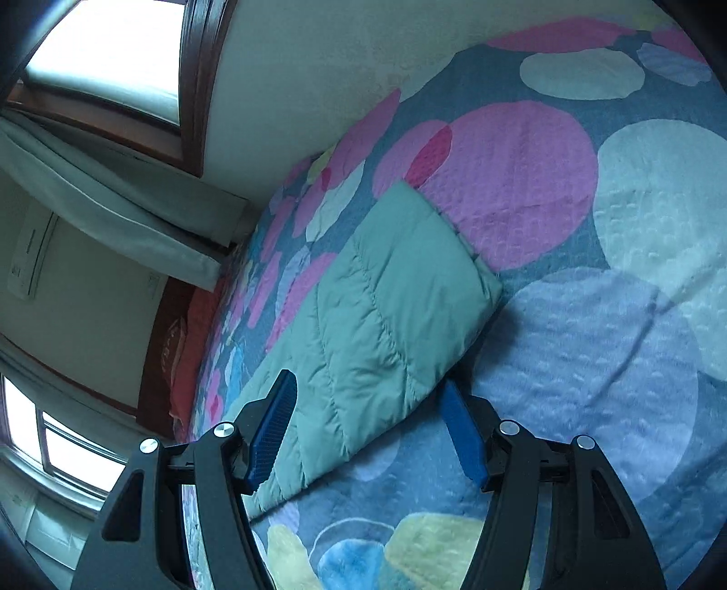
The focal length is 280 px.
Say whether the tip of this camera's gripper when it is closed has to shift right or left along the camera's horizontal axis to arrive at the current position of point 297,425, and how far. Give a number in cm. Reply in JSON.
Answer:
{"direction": "left", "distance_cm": 4.8}

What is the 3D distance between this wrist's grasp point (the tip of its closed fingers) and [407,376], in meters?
0.021

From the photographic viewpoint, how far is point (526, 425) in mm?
83

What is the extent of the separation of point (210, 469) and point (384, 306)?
0.105 m

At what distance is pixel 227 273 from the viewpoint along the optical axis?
4.499 feet

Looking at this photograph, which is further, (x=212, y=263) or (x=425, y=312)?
(x=212, y=263)

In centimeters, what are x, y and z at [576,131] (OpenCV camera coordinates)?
(10.0, -8.4, 8.6)

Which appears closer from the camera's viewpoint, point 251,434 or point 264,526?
point 251,434

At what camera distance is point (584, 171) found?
8.4 centimetres

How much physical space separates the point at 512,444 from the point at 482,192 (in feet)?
0.397

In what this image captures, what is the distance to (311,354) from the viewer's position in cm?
18.1

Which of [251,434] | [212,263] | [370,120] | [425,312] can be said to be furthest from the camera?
[212,263]

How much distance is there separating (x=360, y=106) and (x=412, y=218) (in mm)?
313

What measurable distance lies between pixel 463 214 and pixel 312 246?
202 mm

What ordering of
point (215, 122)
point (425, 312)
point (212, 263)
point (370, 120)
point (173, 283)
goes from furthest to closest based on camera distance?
point (173, 283) > point (212, 263) > point (215, 122) > point (370, 120) > point (425, 312)

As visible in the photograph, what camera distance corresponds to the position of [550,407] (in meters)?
0.078

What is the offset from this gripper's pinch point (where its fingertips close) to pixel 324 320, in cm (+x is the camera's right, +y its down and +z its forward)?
(-3.0, -2.6, 5.2)

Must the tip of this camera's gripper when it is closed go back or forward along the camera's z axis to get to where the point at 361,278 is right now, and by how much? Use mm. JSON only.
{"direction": "forward", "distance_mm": 34}

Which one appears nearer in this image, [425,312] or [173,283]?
[425,312]

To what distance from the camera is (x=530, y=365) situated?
90mm

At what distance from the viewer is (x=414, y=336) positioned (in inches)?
4.58

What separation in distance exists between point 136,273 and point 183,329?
2.279 ft

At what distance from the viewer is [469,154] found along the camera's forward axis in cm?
14.4

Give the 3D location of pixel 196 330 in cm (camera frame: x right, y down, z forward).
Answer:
(-89.3, 13.3, 125.4)

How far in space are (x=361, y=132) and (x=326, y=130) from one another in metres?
0.140

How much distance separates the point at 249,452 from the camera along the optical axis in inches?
2.68

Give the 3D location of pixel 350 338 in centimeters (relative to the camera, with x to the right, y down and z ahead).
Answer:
(-1.0, 1.8, 15.0)
